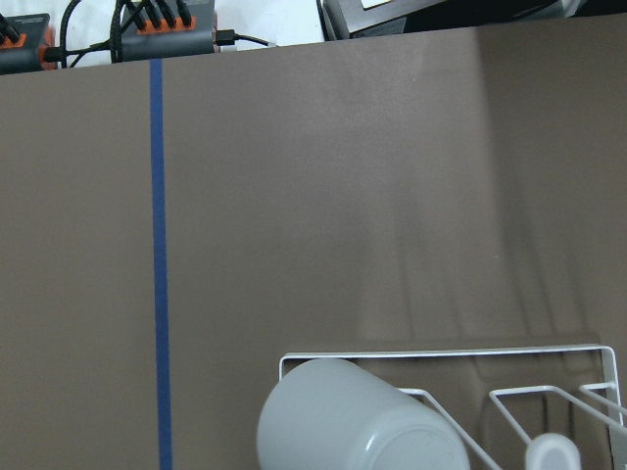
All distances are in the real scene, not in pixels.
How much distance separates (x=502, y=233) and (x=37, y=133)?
0.366 m

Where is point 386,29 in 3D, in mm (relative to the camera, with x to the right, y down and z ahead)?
(64, -181, 402)

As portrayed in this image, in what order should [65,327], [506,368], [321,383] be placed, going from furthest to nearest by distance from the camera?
[65,327], [506,368], [321,383]

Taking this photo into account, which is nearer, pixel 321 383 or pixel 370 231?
pixel 321 383

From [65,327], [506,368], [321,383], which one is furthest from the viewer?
[65,327]

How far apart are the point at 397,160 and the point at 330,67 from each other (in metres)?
0.090

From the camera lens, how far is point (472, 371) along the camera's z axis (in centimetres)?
32.1

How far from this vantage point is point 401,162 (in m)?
0.340

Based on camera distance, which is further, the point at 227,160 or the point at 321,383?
the point at 227,160

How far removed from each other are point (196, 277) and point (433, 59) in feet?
0.804

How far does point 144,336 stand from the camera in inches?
13.26

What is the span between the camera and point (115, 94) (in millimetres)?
358

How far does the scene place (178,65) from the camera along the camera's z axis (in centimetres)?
35.8

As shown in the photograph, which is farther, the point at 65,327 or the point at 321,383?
the point at 65,327

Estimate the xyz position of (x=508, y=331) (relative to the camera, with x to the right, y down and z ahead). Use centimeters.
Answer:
(13.8, 7.0, 32.3)

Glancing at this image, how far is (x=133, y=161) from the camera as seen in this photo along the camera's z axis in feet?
1.154

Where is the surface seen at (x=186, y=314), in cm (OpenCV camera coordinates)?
(-9.5, 6.0, 33.7)

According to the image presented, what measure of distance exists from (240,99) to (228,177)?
0.063 m

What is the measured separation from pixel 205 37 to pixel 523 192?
0.321m

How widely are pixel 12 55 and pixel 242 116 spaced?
0.273 metres

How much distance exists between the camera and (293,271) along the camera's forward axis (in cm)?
33.6

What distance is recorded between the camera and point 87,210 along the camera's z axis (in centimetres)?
35.0

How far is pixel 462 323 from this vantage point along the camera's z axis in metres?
0.325
